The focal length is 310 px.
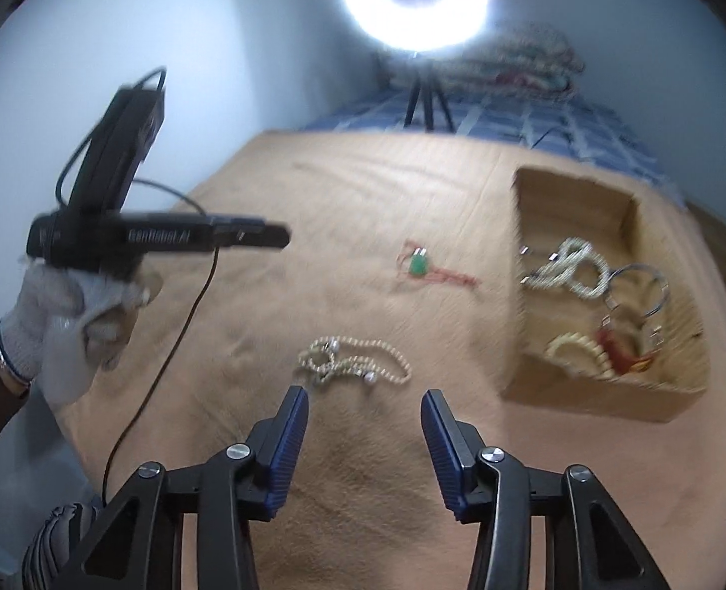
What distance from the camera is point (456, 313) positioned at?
253mm

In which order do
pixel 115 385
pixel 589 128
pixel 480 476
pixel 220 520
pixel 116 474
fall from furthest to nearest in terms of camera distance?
pixel 589 128 > pixel 115 385 > pixel 116 474 > pixel 480 476 > pixel 220 520

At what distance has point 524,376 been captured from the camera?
0.163 m

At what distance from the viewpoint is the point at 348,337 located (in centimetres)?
25.4

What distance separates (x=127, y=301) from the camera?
15.2 centimetres

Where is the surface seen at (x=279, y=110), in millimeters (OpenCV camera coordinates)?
(-220, -499, 702)

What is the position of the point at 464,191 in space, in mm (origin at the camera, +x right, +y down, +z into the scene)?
(135, -139, 383)

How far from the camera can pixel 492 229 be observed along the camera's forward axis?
32.3cm

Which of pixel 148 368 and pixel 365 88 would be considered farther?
pixel 365 88

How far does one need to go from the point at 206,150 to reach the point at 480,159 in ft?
1.823

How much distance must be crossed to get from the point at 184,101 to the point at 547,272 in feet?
2.280

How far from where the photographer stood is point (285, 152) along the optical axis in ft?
1.927

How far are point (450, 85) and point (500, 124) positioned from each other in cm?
44.6

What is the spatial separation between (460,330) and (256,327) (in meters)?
0.183

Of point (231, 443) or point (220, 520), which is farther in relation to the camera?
point (231, 443)

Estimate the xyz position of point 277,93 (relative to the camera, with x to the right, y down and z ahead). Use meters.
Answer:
(-0.223, -0.537, 0.669)

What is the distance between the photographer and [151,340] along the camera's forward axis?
293 millimetres

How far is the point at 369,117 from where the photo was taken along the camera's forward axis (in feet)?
2.452

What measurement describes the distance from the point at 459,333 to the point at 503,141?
51.3 centimetres

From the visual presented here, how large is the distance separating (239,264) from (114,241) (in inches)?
9.12

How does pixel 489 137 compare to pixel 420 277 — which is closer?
pixel 420 277

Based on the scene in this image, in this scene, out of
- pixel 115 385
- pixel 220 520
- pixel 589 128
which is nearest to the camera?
pixel 220 520

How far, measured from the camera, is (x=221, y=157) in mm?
609
